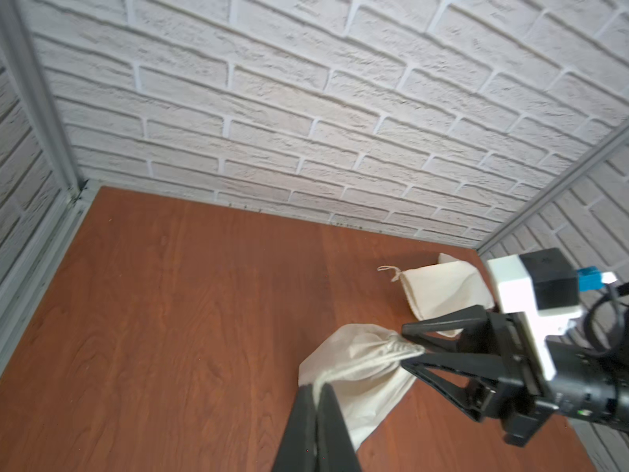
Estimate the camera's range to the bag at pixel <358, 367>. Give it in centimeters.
Roughly 25.6 cm from the viewpoint.

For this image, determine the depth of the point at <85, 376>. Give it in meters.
Estimated at 0.380 m.

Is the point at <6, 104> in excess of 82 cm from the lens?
no

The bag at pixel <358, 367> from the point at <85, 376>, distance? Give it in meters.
Around 0.400 m.

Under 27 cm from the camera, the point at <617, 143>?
no

